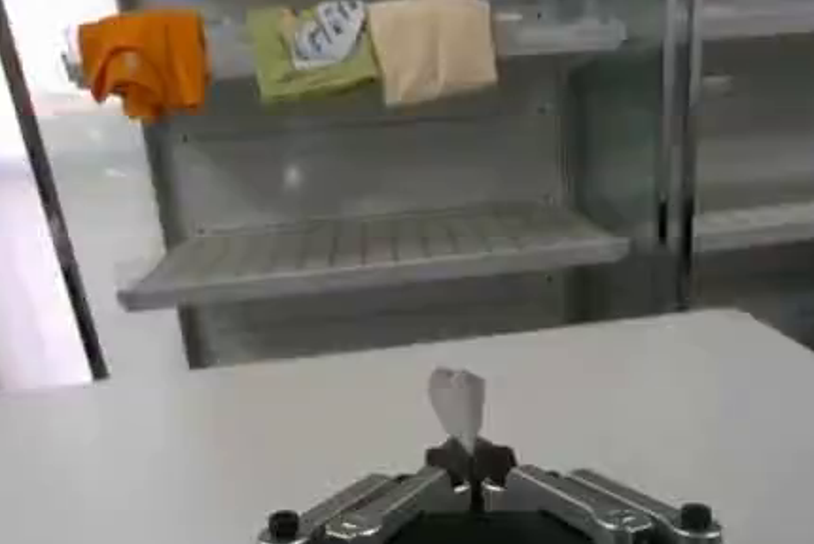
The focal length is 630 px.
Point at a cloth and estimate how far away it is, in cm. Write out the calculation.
Location: (432, 31)
Opposite edges: (377, 56), (493, 37)
Span in the image = sqrt((493 - 377)^2 + (56 - 37)^2) = 118 px
Physical span ≈ 18.9 cm
Depth = focal length * physical span / span in the image = 630 * 18.9 / 118 = 100.9 cm
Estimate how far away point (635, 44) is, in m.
1.045
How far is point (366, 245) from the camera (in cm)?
122.2
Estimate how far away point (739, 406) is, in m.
0.438
